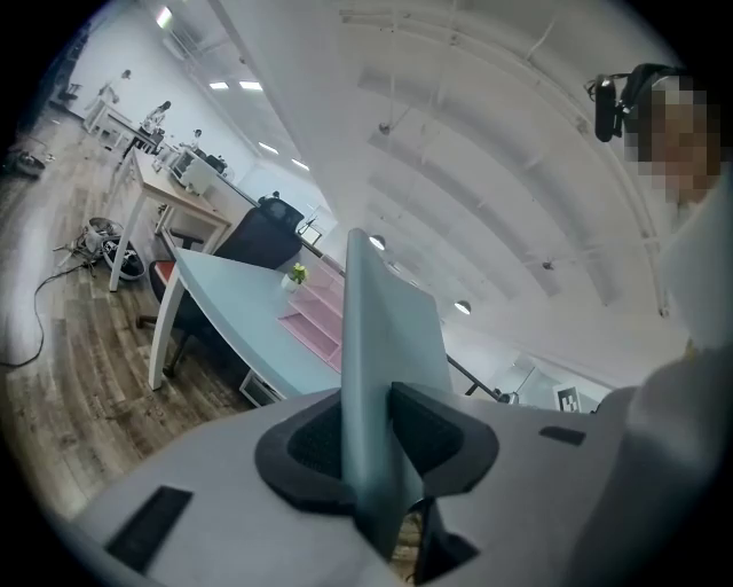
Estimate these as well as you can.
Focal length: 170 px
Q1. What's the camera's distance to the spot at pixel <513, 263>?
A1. 3074 mm.

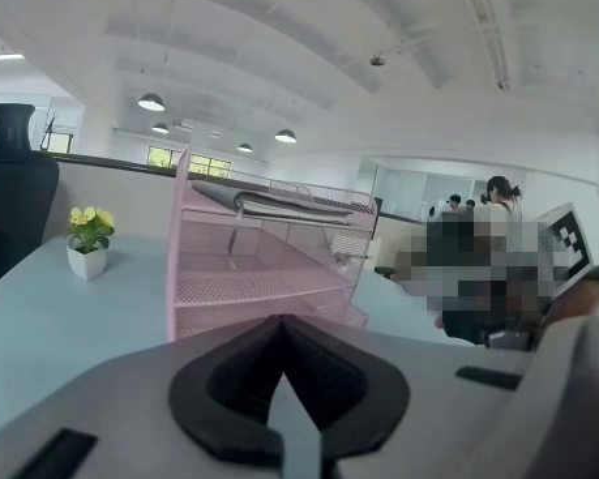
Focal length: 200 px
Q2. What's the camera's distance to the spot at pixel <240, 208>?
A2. 136 mm.

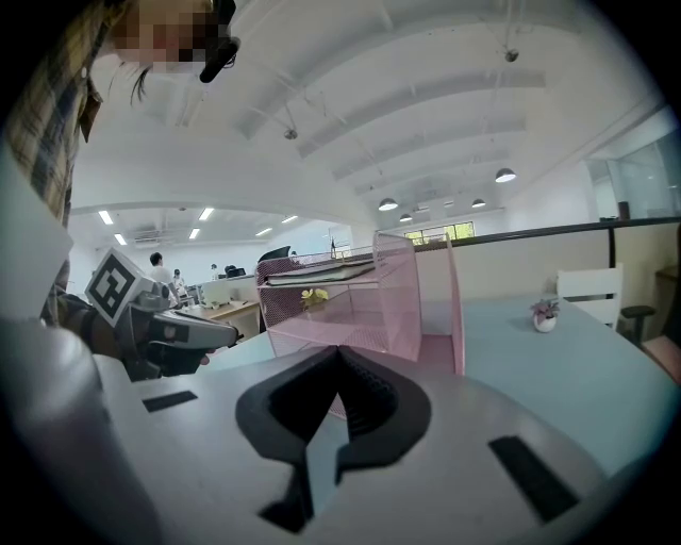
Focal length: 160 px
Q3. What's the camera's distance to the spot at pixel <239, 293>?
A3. 1545 mm.

